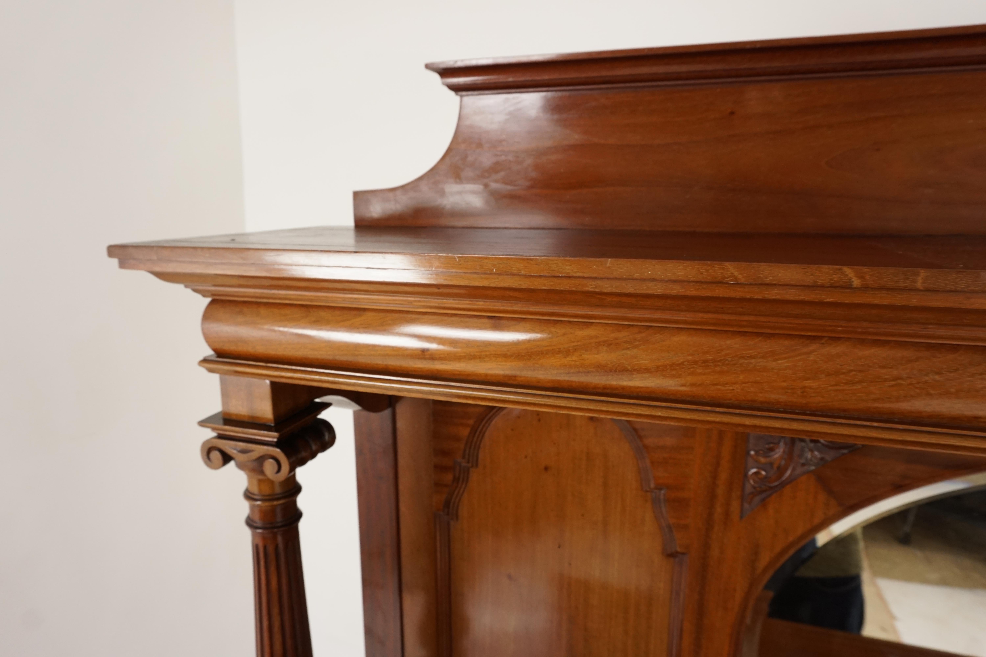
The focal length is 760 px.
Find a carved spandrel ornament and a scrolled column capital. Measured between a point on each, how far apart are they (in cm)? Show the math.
Carved spandrel ornament: pixel (782, 464), depth ≈ 71.5 cm
Scrolled column capital: pixel (270, 452), depth ≈ 63.7 cm
Difference in the image plane ≈ 45.8 cm
Depth difference = 71.5 - 63.7 = 7.8 cm
Distance = √(difference in the image plane² + depth difference²) = √(45.8² + 7.8²) = 46.5 cm
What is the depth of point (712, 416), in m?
0.52
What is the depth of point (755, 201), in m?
0.72
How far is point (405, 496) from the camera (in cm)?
90.2
